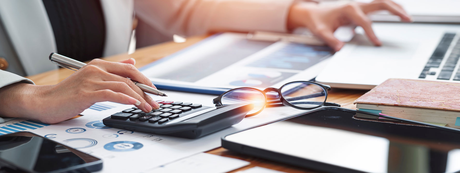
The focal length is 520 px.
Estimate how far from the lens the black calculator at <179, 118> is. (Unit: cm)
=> ~51.4 cm
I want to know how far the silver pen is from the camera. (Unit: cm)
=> ~60.1 cm
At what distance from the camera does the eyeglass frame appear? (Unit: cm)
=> ~60.4 cm
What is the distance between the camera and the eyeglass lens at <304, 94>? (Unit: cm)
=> ~63.3 cm
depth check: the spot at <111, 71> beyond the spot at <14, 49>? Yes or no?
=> No
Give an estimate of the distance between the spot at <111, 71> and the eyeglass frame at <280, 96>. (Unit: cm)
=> ~19.5 cm
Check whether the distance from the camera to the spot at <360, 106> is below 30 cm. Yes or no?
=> No
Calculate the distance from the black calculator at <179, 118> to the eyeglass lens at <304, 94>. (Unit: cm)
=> ~18.5 cm
